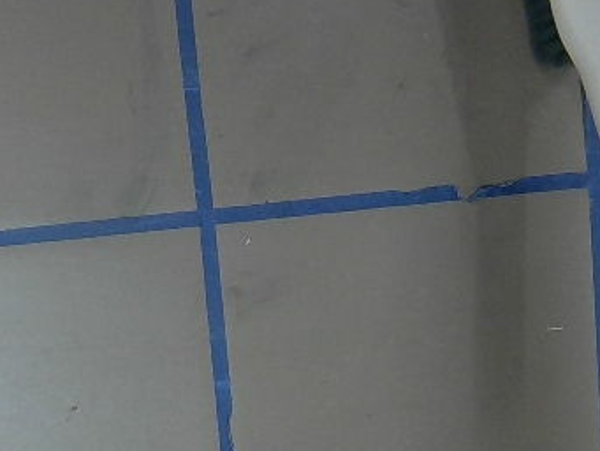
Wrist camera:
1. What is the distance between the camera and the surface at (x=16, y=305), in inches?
19.1in.
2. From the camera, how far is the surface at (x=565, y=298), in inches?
20.4in.
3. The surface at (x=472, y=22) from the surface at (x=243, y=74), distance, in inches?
5.6in.
